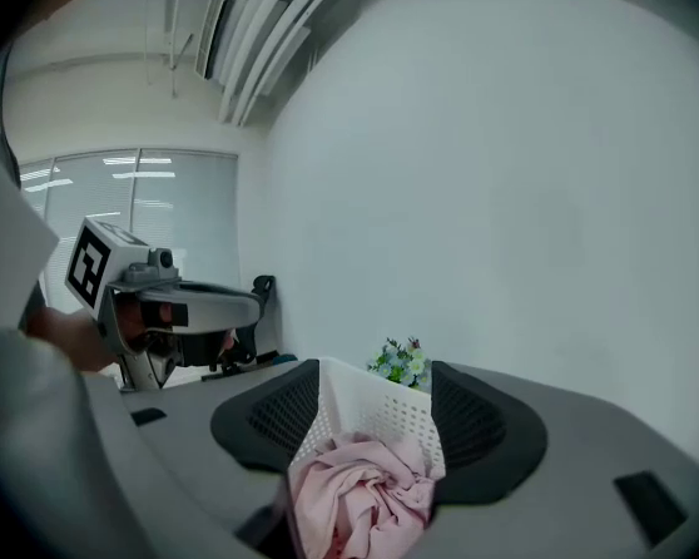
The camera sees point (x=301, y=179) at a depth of 112.7 centimetres.
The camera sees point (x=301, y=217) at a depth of 116.3 centimetres.
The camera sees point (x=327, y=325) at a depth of 106.3 centimetres.
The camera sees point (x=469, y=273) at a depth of 43.5 centimetres.
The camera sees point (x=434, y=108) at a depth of 41.0 centimetres.
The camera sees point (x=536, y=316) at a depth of 31.1 centimetres.
